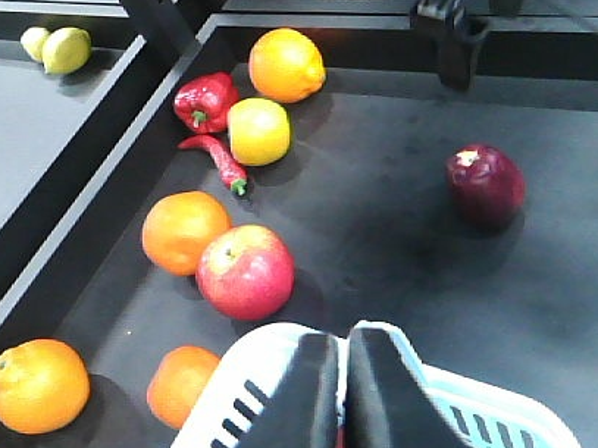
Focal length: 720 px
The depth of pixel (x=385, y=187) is 80.8 centimeters.
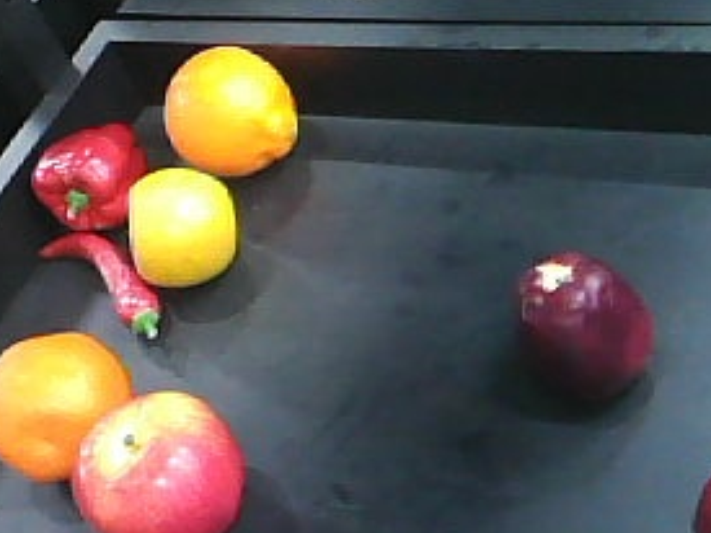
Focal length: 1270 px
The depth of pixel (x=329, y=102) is 97.5 centimeters.
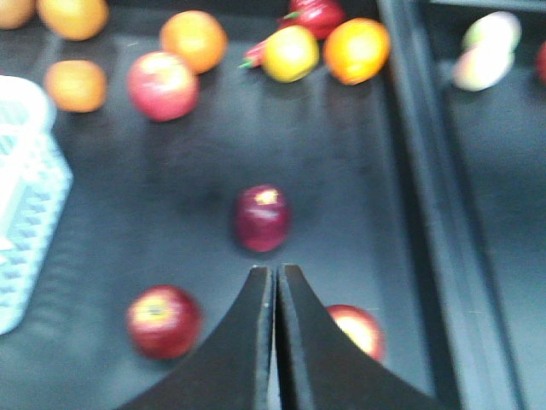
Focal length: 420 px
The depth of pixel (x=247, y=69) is 71.6 centimeters.
